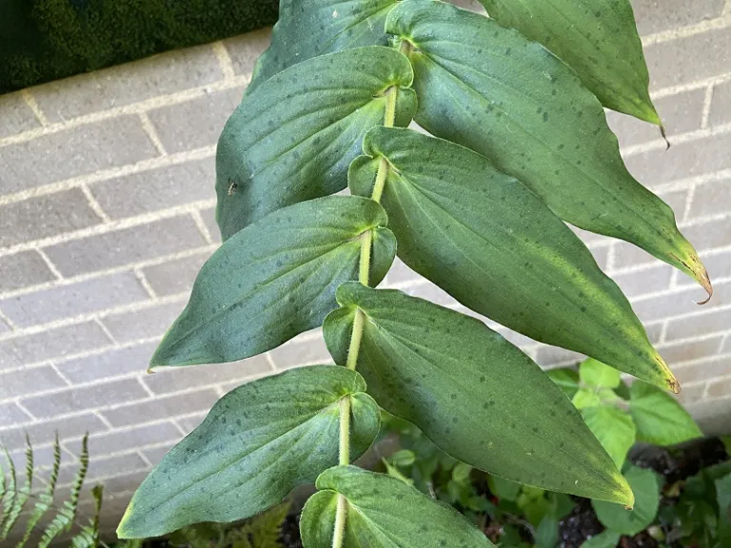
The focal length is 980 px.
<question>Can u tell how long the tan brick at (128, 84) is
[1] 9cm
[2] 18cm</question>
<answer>2</answer>
